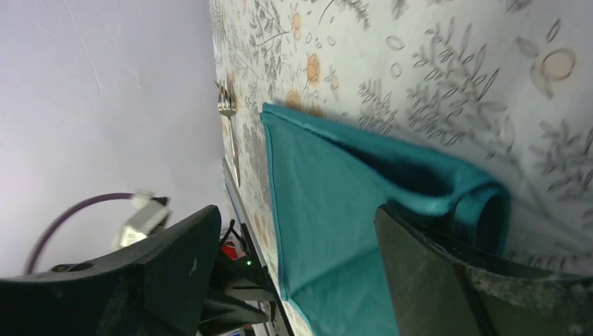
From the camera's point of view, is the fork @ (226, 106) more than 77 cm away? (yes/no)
no
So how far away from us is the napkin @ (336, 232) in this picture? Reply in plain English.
21.4 cm, roughly.
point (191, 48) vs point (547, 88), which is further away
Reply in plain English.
My answer is point (191, 48).
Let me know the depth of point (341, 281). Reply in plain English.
Around 22.6 cm.
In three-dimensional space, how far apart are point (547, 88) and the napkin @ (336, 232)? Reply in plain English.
Approximately 15.4 cm.
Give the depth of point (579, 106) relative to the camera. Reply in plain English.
Roughly 7.4 cm from the viewpoint.
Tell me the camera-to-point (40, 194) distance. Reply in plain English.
I'd estimate 64.5 cm.
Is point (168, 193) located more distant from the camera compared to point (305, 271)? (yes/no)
yes
